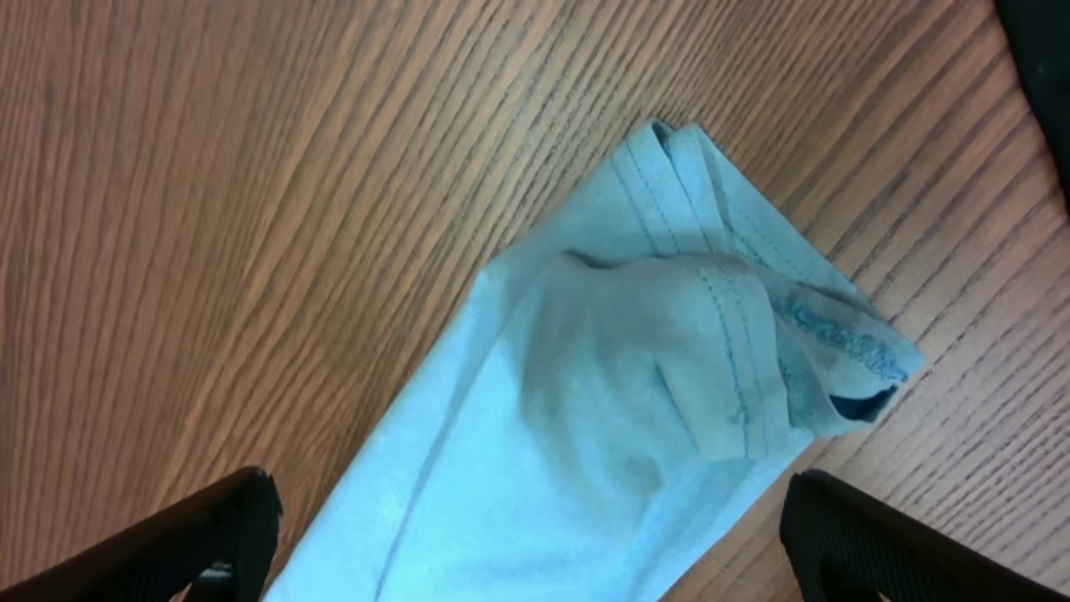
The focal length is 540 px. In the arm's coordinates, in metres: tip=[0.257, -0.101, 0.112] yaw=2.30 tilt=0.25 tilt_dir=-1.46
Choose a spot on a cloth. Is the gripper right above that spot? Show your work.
Cloth: at (662, 345)
Going straight down, the gripper lands at: (582, 343)
Gap right in the image ~ 0.024 m
Gap up in the image ~ 0.003 m
Image right, in the arm's axes = (cos(yaw), sin(yaw)) = (cos(2.30), sin(2.30)) = (-0.666, 0.746)
Image up, in the arm's axes = (-sin(yaw), cos(yaw)) = (-0.746, -0.666)
Move = gap right * image right + gap up * image up = 0.024 * (-0.666, 0.746) + 0.003 * (-0.746, -0.666) = (-0.018, 0.016) m
Target = tip + move = (0.257, -0.101) + (-0.018, 0.016) = (0.239, -0.085) m
Length of the move = sqrt((-0.018)**2 + 0.016**2) = 0.024 m
Lined up (within 0.02 m)? 0.024 >= 0.02, so no
